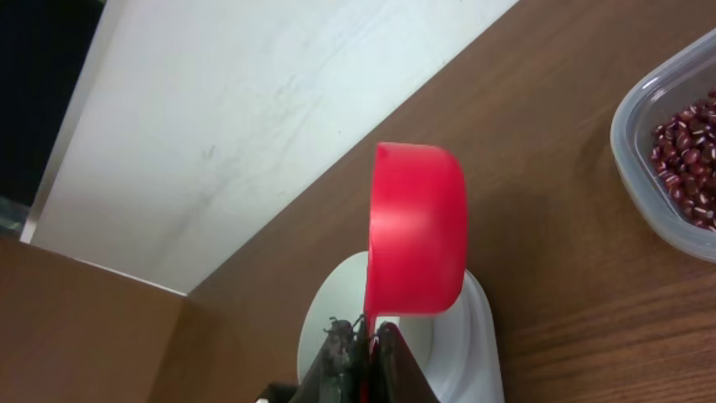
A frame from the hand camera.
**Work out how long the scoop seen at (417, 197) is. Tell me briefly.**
around 4.3 centimetres

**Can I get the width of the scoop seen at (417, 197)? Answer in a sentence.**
I'd put it at 2.3 centimetres.

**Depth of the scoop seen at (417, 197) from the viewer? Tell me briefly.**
About 9.5 centimetres from the camera.

